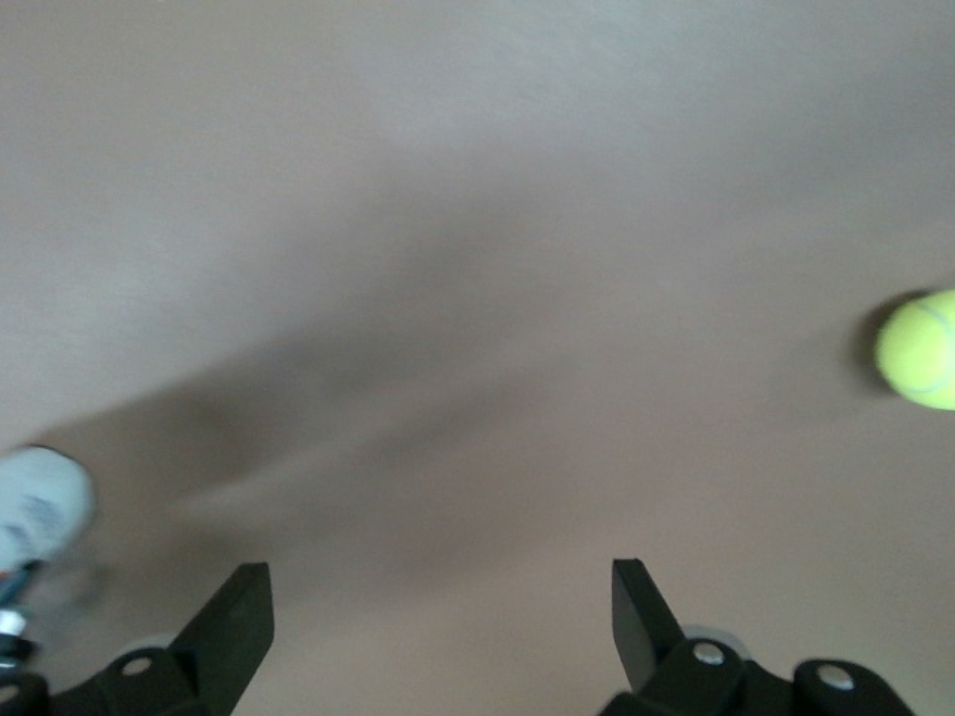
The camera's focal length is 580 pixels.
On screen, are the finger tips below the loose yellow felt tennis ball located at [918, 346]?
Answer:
yes
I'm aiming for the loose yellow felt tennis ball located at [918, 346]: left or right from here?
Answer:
right
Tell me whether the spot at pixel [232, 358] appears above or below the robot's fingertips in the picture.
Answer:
above
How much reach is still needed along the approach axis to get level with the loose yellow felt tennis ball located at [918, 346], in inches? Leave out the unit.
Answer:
5.9
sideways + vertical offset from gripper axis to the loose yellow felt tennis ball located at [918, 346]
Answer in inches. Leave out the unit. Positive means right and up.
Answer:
(9.8, 2.0)
